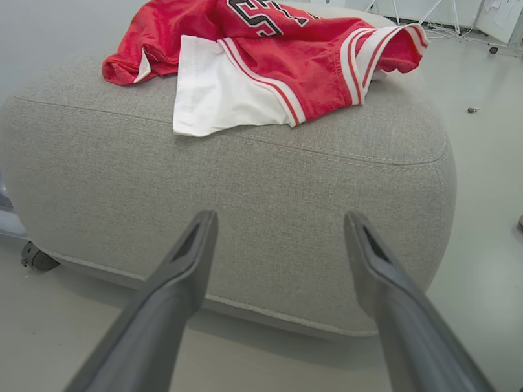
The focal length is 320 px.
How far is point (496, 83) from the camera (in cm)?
184.2
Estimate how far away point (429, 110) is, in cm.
36.0
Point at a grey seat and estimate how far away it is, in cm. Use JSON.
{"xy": [245, 174], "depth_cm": 30.2}
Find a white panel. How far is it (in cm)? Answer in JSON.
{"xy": [213, 94], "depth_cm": 32.5}
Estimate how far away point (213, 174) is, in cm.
30.7
